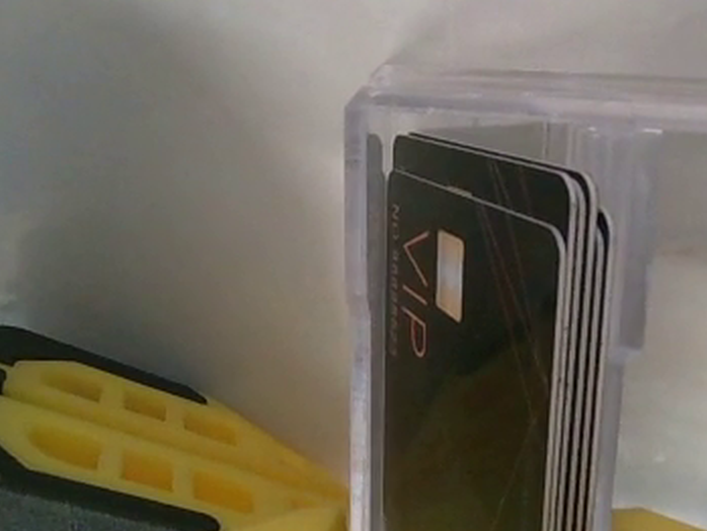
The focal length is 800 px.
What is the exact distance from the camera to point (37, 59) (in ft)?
0.533

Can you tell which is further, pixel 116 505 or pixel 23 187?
pixel 23 187

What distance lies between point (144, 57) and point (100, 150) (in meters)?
0.021

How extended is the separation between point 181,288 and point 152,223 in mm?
14

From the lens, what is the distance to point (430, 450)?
0.100 meters

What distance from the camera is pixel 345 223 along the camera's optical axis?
0.143 metres

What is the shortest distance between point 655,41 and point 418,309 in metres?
0.057

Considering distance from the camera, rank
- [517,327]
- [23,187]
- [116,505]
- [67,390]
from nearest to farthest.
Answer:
[517,327]
[116,505]
[67,390]
[23,187]

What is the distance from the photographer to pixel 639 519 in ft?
0.269

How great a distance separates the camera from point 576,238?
0.077 m

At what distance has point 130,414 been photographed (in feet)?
0.441

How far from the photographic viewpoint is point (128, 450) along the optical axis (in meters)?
0.120

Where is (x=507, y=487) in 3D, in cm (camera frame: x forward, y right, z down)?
(8.9, 1.8, 2.5)

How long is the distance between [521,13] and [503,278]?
0.056 m

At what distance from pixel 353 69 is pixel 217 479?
0.070 m

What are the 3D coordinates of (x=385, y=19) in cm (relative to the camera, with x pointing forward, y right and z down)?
(13.2, 0.6, -4.1)

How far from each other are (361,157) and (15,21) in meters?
0.076

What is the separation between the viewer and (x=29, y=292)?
0.580ft

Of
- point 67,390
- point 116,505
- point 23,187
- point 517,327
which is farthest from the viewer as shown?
point 23,187

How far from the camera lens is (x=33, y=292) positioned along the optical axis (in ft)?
0.579

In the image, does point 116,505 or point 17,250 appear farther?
point 17,250

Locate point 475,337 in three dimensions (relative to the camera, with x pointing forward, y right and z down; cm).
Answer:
(9.0, 1.4, 0.8)

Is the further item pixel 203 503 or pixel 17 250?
pixel 17 250
